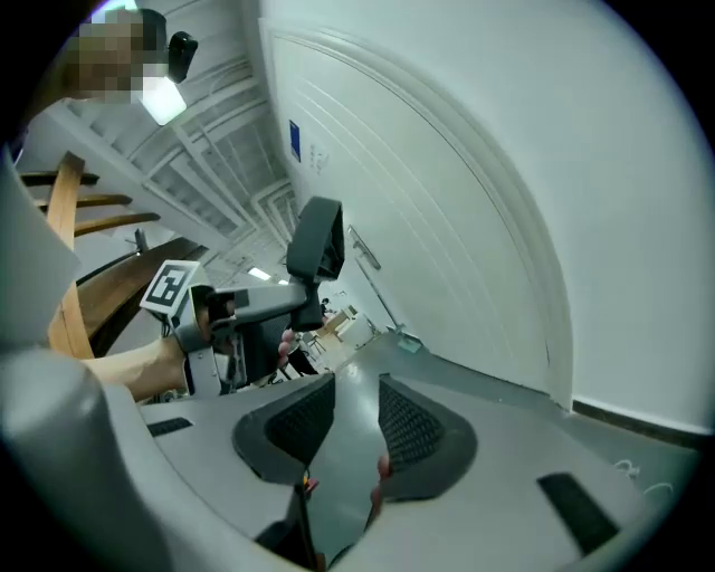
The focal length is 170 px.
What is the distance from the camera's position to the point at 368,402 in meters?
1.267

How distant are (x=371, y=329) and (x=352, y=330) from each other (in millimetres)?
378

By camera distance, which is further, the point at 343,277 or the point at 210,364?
the point at 343,277

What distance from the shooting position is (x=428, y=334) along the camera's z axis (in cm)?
110.9

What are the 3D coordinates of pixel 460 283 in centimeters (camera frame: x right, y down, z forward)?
(38.5, -2.4, 58.3)

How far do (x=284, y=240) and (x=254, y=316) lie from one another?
129.98 inches

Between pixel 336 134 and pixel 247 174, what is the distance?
1.527 metres

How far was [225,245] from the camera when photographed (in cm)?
201.3

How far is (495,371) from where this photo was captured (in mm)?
666

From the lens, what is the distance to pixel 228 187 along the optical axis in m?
1.480

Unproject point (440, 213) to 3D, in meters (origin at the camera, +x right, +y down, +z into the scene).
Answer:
(0.258, -0.238, 0.477)

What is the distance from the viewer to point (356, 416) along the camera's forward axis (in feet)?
3.886

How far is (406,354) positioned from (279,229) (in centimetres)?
264.6

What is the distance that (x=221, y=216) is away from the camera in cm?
181.3

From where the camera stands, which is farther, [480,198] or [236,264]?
[236,264]

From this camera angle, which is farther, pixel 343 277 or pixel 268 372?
pixel 343 277

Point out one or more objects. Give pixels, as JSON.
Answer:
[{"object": "nozzle", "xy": [315, 241]}]

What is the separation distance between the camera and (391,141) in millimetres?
428
